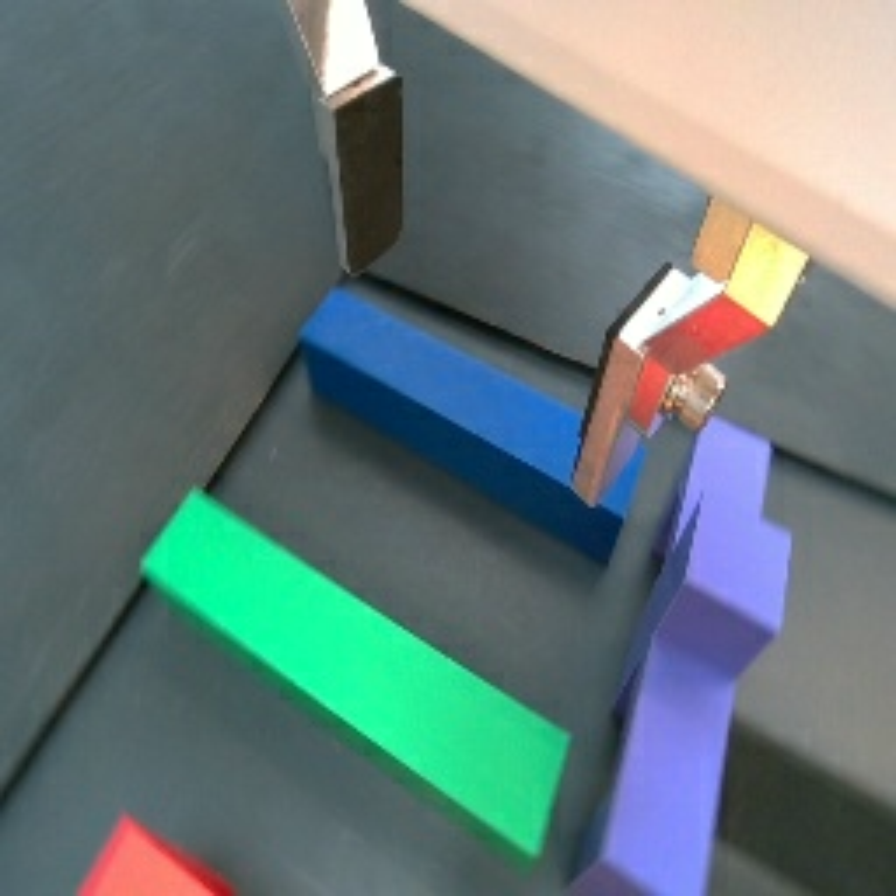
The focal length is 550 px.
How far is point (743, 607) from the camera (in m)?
0.173
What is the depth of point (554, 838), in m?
0.233
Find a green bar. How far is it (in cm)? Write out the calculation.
Position in the image: (491, 754)
Opposite edges: (169, 522), (552, 798)
Apparent span = √((552 - 169)² + (798 - 522)²) = 472 px
Real span ≈ 19.8 cm
Distance from the camera = focal length · real span / apparent span = 550 · 19.8 / 472 = 23.1 cm
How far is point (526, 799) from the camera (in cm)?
20.7
